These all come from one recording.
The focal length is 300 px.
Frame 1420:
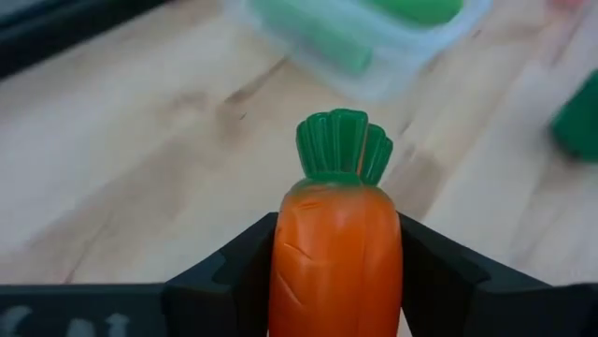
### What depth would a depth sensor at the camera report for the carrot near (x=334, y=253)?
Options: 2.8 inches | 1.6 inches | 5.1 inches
2.8 inches

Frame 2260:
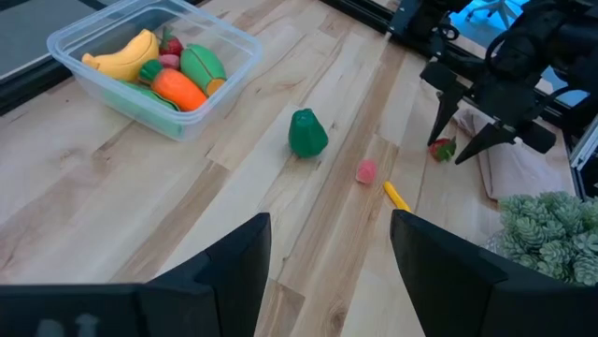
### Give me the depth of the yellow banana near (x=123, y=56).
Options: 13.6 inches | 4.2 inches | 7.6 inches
13.6 inches

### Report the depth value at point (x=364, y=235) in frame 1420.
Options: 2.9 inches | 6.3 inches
2.9 inches

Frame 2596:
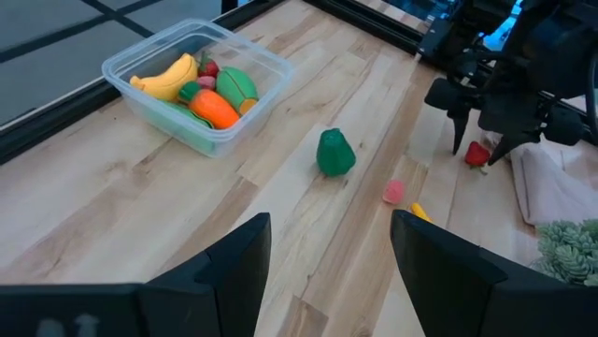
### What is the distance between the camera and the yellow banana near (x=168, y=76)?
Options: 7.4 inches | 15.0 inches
15.0 inches

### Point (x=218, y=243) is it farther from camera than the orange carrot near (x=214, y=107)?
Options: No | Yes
No

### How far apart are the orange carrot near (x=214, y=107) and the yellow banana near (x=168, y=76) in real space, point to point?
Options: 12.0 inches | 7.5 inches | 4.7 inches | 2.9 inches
2.9 inches

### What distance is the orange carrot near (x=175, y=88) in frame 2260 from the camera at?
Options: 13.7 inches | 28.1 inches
13.7 inches

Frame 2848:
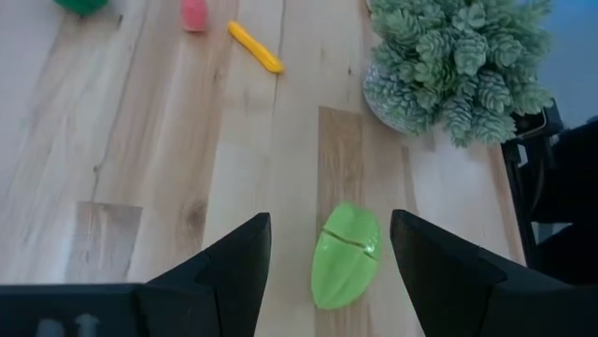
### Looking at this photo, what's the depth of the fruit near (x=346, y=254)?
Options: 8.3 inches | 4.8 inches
8.3 inches

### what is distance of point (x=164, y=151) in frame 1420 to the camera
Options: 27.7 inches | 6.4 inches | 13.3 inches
6.4 inches

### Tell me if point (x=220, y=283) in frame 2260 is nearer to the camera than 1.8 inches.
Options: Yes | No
No

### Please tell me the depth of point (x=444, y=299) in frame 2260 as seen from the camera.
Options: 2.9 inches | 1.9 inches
2.9 inches

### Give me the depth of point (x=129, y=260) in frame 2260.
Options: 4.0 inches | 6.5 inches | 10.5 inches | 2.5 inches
10.5 inches

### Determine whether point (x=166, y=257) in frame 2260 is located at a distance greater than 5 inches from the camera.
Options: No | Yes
Yes

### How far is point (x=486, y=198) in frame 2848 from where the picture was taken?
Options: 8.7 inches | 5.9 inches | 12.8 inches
12.8 inches

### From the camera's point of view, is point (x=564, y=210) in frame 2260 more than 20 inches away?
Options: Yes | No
No

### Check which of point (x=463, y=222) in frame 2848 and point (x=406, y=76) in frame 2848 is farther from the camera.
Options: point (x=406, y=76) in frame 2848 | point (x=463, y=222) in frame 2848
point (x=463, y=222) in frame 2848

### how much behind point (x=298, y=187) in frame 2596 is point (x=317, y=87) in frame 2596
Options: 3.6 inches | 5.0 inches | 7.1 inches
5.0 inches

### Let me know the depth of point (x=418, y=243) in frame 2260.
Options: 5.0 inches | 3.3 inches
3.3 inches

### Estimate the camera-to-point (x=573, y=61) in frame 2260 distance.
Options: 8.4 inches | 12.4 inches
12.4 inches

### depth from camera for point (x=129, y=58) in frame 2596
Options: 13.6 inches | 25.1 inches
13.6 inches

